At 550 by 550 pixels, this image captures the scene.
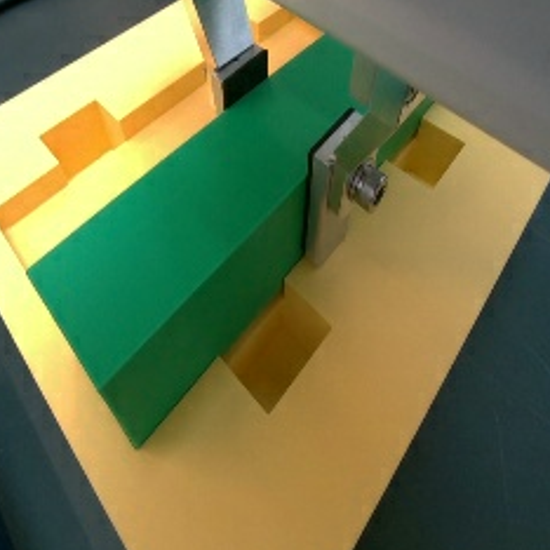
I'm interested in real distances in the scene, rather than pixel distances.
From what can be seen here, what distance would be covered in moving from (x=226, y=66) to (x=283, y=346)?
0.271 feet

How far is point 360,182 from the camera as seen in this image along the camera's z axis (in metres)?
0.108

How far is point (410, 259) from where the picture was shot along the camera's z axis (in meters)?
0.140

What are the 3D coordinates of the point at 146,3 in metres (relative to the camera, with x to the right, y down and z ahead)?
(-0.130, -0.207, 0.367)

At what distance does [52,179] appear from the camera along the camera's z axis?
16.9 cm

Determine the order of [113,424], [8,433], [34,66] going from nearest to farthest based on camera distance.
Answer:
[113,424] → [8,433] → [34,66]

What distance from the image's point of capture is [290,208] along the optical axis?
0.375 feet

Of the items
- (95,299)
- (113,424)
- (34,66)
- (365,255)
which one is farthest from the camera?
(34,66)

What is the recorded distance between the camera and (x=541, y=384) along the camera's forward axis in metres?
0.175

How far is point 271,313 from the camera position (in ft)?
0.479

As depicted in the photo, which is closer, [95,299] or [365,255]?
[95,299]

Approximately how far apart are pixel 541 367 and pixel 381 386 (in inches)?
4.44

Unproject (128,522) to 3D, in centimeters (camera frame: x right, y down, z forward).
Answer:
(-4.0, 5.1, 9.7)

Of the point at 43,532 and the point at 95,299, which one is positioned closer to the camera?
the point at 95,299

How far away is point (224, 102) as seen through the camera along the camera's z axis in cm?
12.9

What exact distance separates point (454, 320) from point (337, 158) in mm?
61

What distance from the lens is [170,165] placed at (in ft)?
0.376

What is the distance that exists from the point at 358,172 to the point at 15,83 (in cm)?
32.5

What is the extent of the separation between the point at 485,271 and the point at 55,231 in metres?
0.180

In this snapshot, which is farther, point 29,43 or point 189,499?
point 29,43

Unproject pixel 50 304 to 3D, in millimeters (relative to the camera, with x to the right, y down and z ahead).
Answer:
(-56, 6, 89)

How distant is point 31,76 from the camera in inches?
12.00

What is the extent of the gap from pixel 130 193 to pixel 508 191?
0.495 ft
